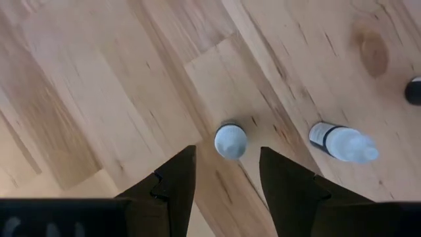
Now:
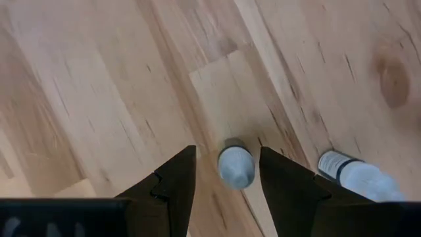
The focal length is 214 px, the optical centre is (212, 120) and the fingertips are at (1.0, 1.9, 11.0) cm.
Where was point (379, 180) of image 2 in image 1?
[357, 139]
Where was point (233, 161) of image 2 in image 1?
[228, 136]
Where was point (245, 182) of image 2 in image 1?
[239, 152]
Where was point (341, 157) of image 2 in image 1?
[327, 126]
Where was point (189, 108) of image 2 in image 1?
[187, 97]
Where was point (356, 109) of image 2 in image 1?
[340, 82]
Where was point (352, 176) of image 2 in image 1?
[335, 139]
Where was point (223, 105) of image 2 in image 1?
[217, 90]
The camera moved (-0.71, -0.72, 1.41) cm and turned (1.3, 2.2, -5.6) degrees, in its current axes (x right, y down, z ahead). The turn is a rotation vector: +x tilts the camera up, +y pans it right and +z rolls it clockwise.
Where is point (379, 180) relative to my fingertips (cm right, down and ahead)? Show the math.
Match in image 1: (357, 139)
Lens distortion: small
With the camera's turn undone = (357, 139) rotated by (-1.3, -2.2, 5.6) degrees = (343, 157)
Parallax in x = 343 - 379 = -36 px
Pixels from centre = 343 - 212 = 131 px
Depth = (focal length · move right - pixels from centre · move ahead) / parallax = (214 · (-0.71) - 131 · 1.41) / (-36) = (-151.94 - 184.71) / (-36) = -336.65 / (-36) = 9.4 cm
Right of the camera ≈ 7.5 cm
Down from the camera ≈ 2.7 cm
From the fingertips = (right, down, depth) - fingertips = (7.5, 2.7, 9.4) - (1.0, 1.9, 11.0) = (6.5, 0.8, -1.6) cm
Would the fingertips close on that exact spot? no
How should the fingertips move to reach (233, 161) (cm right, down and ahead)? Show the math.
Match in image 1: (228, 136)
Lens distortion: small
With the camera's turn undone = (228, 136) rotated by (-1.3, -2.2, 5.6) degrees = (218, 142)
Parallax in y = 142 - 161 = -19 px
Pixels from centre = 142 - 120 = 22 px
Depth = (focal length · move down - pixels from centre · move ahead) / parallax = (214 · (-0.72) - 22 · 1.41) / (-19) = (-154.08 - 31.02) / (-19) = -185.1 / (-19) = 9.7 cm
Right of the camera = (x - centre x) · depth / focal length = (233 - 212) · 9.7 / 214 = 1.0 cm
Down from the camera = (y - centre y) · depth / focal length = (161 - 120) · 9.7 / 214 = 1.9 cm
From the fingertips = (right, down, depth) - fingertips = (1.0, 1.9, 9.7) - (1.0, 1.9, 11.0) = (0.0, 0.0, -1.3) cm
Would the fingertips close on that exact spot? yes
